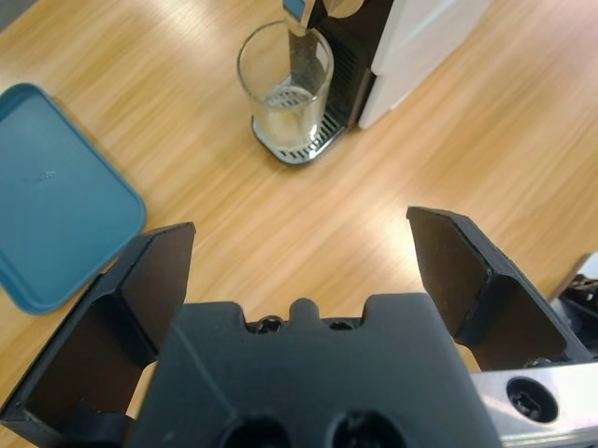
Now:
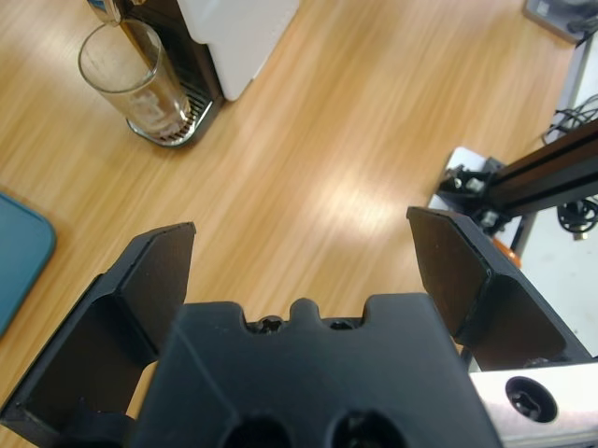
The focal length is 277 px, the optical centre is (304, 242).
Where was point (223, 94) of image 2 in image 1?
[358, 122]
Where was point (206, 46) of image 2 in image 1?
[375, 77]
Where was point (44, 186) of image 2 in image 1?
[148, 163]
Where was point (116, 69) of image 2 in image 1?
[263, 69]
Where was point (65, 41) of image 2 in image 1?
[206, 12]
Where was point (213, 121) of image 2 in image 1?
[335, 145]
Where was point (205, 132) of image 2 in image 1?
[324, 154]
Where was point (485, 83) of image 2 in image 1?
out of view
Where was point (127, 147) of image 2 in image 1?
[240, 148]
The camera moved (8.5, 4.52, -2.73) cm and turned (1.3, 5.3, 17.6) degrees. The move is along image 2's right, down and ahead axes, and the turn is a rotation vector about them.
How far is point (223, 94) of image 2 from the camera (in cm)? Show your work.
Same point in image 1: (358, 122)
Lens distortion: small
With the camera's turn undone = (358, 122) rotated by (-1.3, -5.3, -17.6) degrees = (295, 124)
Disparity in x = 295 − 223 = 72 px
Pixels from centre = 295 − 304 = -9 px
Depth = (focal length × move right − pixels from centre × move ahead) ÷ disparity = (277 × 8.5 − (-9) × (-2.73)) ÷ 72 = (2354.5 − 24.57) ÷ 72 = 2329.93 ÷ 72 = 32.4 cm
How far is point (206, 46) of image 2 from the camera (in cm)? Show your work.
Same point in image 1: (375, 77)
Lens distortion: small
With the camera's turn undone = (375, 77) rotated by (-1.3, -5.3, -17.6) degrees = (297, 78)
Disparity in x = 297 − 206 = 91 px
Pixels from centre = 297 − 304 = -7 px
Depth = (focal length × move right − pixels from centre × move ahead) ÷ disparity = (277 × 8.5 − (-7) × (-2.73)) ÷ 91 = (2354.5 − 19.11) ÷ 91 = 2335.39 ÷ 91 = 25.7 cm
